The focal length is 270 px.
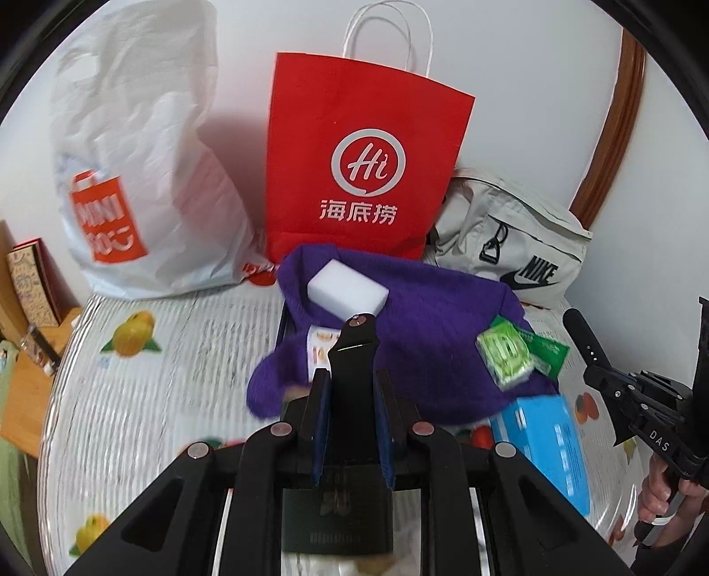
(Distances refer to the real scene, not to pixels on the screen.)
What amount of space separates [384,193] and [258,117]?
21.3 centimetres

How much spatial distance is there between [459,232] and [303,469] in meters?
0.40

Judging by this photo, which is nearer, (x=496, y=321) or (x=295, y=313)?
(x=295, y=313)

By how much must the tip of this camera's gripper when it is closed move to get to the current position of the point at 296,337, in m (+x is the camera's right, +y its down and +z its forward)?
(-0.053, -0.005, 0.135)

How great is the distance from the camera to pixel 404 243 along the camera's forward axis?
1.224 ft

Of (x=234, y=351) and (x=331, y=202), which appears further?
(x=331, y=202)

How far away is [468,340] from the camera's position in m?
0.33

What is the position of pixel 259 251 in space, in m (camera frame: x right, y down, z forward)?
(-0.125, -0.078, 0.356)

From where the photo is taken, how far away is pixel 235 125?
0.971ft

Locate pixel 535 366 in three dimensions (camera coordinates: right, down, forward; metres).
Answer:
(0.239, 0.076, 0.287)

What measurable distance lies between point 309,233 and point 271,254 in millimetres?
61

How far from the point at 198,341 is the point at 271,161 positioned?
212 mm

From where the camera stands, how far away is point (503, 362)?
0.944 ft

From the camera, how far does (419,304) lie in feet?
1.19

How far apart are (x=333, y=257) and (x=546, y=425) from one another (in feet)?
1.04

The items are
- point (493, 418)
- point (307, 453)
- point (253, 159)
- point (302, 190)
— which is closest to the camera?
point (307, 453)

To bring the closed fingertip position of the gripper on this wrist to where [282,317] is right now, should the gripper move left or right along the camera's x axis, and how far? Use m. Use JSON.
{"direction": "left", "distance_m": 0.067}

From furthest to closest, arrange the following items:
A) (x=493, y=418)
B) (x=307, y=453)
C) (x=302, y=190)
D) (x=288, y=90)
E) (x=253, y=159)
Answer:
(x=253, y=159) → (x=302, y=190) → (x=493, y=418) → (x=288, y=90) → (x=307, y=453)

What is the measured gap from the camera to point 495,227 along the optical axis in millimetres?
349

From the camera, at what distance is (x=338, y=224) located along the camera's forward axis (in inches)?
13.16

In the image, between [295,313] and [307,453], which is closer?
[307,453]

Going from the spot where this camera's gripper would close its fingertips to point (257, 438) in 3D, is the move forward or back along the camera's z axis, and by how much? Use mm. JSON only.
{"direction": "back", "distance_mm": 61}

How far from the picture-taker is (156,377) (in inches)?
8.61

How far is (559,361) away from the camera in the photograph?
0.27 metres

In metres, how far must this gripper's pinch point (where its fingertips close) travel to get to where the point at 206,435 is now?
0.17

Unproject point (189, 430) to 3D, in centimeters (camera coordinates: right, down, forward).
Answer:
(-14.5, 11.1, 19.6)

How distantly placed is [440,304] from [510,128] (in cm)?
36.9
